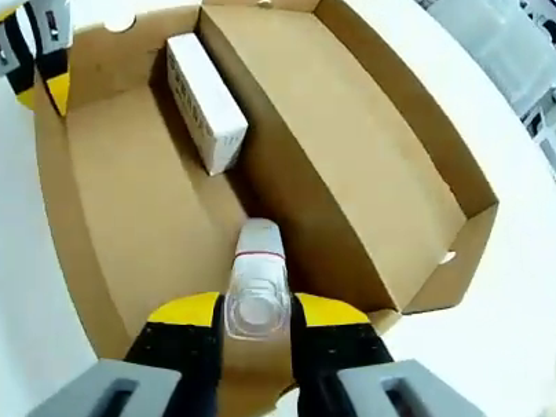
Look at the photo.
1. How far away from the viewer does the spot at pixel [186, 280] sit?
~21.1 cm
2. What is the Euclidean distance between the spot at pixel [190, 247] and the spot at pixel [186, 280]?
~2.7 cm
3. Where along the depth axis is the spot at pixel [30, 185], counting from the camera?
~19.1 cm
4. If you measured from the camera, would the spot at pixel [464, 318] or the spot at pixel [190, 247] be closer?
the spot at pixel [190, 247]
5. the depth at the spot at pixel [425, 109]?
~24.2 cm
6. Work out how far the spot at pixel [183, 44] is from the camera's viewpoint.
~21.4 cm
